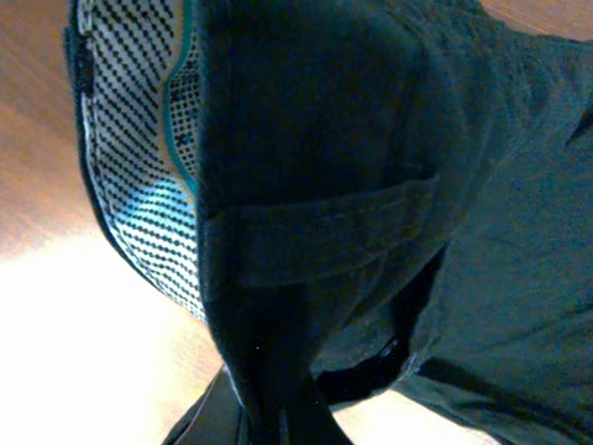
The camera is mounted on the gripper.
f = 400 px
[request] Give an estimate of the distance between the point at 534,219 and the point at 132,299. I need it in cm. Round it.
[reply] Approximately 38cm.
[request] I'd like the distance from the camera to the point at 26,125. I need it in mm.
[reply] Approximately 427mm.
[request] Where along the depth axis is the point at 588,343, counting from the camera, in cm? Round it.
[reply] Approximately 33cm.
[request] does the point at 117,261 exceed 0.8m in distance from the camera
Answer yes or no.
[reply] No.
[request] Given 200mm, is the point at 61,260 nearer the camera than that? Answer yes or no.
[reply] No.
